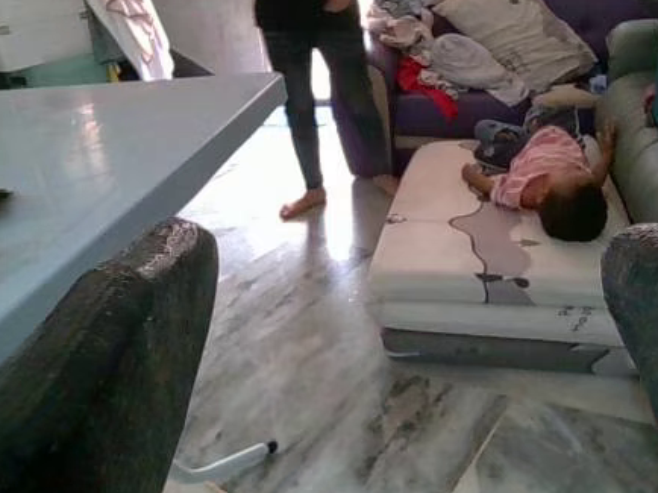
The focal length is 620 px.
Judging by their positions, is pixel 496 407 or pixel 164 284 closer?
pixel 164 284

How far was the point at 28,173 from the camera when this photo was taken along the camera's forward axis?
24.27 inches

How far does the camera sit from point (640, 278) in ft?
0.287

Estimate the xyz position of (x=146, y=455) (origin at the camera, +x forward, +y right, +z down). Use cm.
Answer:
(7.6, -2.1, 2.5)

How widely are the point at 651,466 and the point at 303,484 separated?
0.645m

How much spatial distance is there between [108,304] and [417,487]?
1184 mm

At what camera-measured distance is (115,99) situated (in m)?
0.890

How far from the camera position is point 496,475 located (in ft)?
3.793

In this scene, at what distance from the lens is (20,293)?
15.68 inches

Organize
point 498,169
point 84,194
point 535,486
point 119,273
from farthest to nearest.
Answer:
point 498,169
point 535,486
point 84,194
point 119,273

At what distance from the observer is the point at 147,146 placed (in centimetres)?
66.9

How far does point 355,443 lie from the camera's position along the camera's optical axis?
126.7cm

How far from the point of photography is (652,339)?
0.086 metres

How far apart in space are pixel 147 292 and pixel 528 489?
3.914ft

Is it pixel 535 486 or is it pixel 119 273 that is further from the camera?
pixel 535 486

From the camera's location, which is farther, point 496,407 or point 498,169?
point 498,169

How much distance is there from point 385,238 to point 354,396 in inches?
15.16

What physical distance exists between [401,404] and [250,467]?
0.337m

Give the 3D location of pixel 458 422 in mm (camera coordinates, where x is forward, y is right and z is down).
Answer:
(1278, 268, 360)

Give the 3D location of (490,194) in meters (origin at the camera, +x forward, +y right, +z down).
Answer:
(1.630, 0.436, -0.140)

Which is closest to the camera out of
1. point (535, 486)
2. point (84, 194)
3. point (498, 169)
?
point (84, 194)

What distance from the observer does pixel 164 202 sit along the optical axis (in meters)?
0.571
